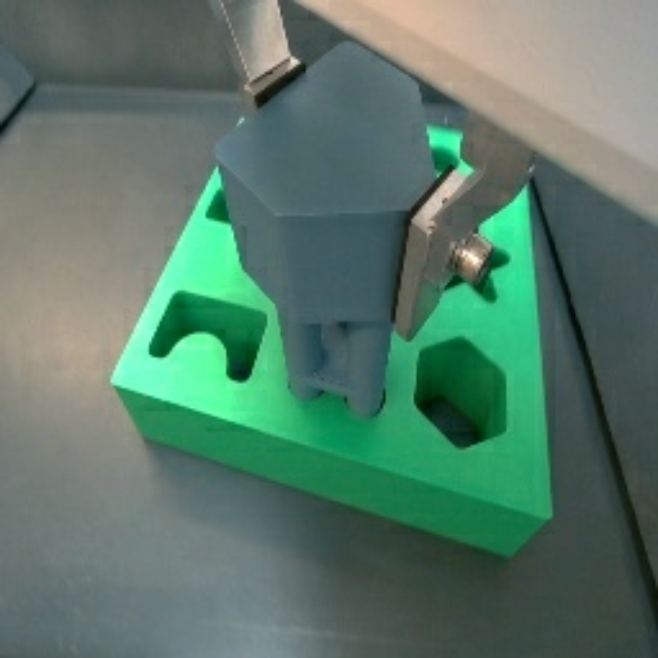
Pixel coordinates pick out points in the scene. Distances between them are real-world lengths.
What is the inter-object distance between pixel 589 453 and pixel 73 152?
1.520 ft

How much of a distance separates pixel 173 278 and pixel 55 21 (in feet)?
1.084

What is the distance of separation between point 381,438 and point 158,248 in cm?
22.4

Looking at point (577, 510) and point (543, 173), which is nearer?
point (577, 510)

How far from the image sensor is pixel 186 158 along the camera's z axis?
37.7cm

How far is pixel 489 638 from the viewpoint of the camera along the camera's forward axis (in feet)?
0.651

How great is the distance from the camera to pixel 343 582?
210mm

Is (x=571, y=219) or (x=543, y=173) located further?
(x=543, y=173)

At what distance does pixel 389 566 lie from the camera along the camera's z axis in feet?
0.702

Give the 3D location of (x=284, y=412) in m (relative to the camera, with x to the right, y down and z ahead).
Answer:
(-0.019, 0.032, 0.202)

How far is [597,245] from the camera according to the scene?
0.282m

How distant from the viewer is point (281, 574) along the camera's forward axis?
0.212m

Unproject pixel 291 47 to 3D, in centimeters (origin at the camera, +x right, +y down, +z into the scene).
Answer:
(-3.0, -21.4, 40.4)

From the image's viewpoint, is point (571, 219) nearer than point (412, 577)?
No

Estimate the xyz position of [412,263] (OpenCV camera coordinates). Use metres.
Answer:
(0.027, -0.014, 0.117)

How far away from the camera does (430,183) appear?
118 millimetres

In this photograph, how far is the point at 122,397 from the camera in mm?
216

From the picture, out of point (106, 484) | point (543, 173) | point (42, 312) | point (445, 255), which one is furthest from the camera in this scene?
point (543, 173)

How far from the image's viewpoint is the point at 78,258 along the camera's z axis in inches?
12.49

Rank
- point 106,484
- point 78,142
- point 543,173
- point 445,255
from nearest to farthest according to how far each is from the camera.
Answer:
point 445,255 < point 106,484 < point 543,173 < point 78,142

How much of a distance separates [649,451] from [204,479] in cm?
25.4

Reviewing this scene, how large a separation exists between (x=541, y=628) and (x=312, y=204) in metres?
0.199

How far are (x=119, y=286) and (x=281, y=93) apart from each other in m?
0.217
